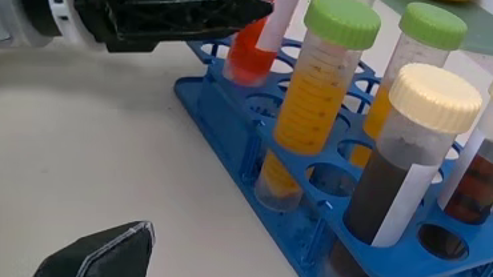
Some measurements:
Would you mind estimating how wide the cream cap seen at column 428, row 95 is? (in centimeters) Format: JSON Answer: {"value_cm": 3}
How much distance separates the camera from the cream cap seen at column 428, row 95? (in centimeters) Format: JSON Answer: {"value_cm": 20}
